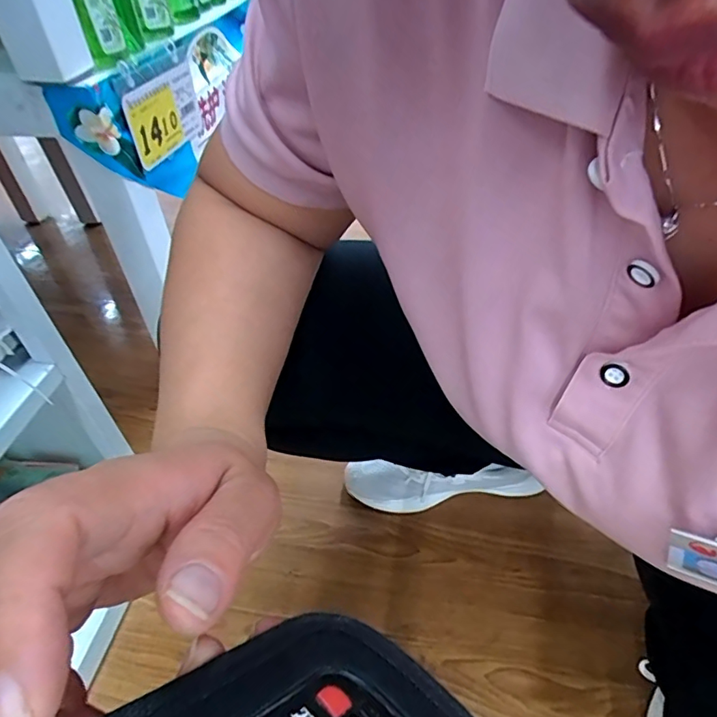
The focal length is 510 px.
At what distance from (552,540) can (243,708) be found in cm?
55.7

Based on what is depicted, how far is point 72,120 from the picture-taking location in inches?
19.02

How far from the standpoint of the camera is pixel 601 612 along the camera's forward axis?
21.38 inches

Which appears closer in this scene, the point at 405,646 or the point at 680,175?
the point at 680,175

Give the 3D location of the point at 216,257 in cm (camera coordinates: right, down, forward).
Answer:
(-8.4, -6.0, 29.7)

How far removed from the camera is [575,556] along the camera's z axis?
58.7 cm

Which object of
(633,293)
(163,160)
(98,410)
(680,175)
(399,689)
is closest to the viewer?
(399,689)

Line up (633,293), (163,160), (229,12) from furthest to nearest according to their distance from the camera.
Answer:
(229,12) > (163,160) > (633,293)

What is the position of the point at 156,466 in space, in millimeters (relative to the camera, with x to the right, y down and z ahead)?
(-60, 32, 150)

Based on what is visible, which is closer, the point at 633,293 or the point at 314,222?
the point at 633,293

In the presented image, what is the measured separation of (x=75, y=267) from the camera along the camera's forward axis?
1.065m

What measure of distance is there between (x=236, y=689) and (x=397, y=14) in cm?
22.4

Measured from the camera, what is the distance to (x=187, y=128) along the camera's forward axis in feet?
2.038

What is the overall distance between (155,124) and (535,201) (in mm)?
504

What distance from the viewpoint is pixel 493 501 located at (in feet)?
2.116

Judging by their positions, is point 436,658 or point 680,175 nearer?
point 680,175

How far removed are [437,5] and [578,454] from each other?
0.197 m

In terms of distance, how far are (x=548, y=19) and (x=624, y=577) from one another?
591 millimetres

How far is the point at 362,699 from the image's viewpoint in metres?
0.143

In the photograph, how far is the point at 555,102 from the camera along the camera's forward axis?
0.158 metres

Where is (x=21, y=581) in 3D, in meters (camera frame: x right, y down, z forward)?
(-0.067, 0.044, 0.100)

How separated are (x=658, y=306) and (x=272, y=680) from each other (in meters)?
0.178

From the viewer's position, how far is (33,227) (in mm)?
1163
